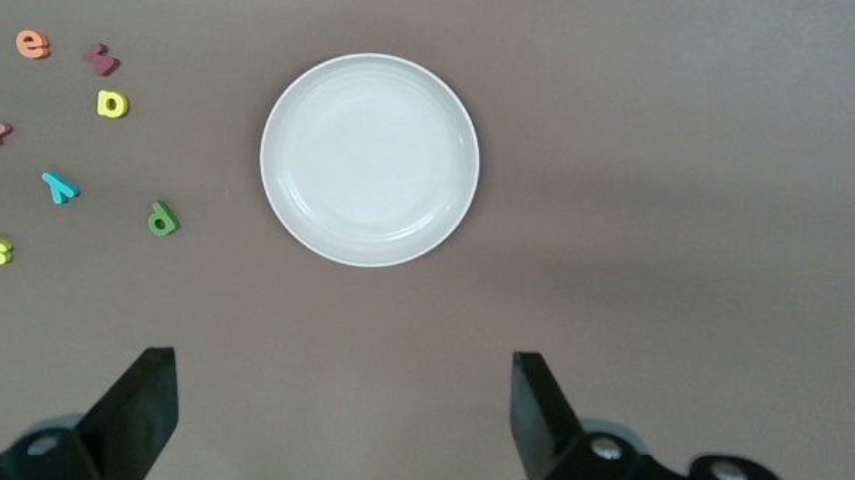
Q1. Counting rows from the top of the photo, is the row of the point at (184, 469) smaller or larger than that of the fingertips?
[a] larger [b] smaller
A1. [a]

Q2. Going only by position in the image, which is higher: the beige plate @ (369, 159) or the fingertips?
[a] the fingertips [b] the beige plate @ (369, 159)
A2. [b]

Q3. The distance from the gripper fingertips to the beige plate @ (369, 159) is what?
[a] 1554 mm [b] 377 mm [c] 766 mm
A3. [b]

